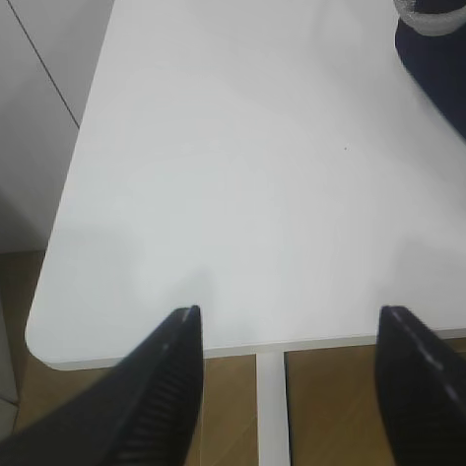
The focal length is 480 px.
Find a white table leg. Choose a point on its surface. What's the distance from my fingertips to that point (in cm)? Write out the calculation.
Where the fingertips would meet: pixel (291, 356), depth: about 12.0 cm
White table leg: pixel (272, 408), depth: about 84.2 cm
Ahead = object depth - fingertip depth = 84.2 - 12.0 = 72.2 cm
Right of the fingertips: about -1.7 cm
Down from the fingertips: about 30.1 cm
Straight-line distance = sqrt(ahead^2 + right^2 + down^2) = sqrt(72.2^2 + (-1.7)^2 + 30.1^2) = 78.2 cm
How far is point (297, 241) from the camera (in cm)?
39.9
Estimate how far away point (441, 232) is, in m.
0.394
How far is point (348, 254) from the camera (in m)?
0.389
